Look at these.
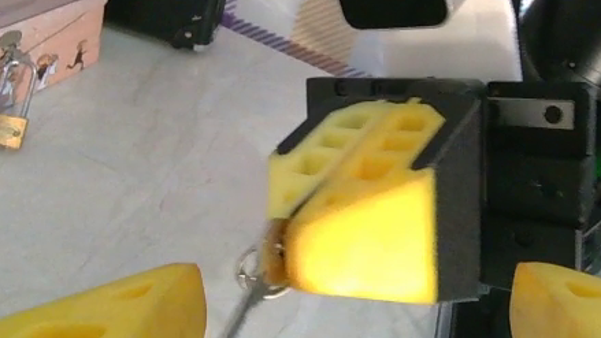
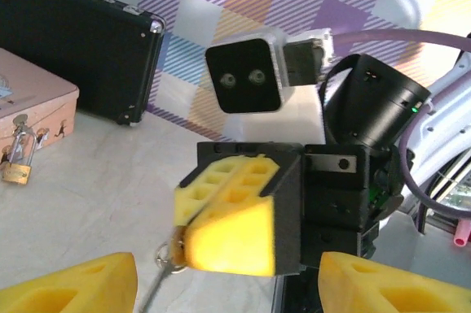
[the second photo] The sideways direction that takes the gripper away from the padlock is right.
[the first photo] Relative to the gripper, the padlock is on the left.
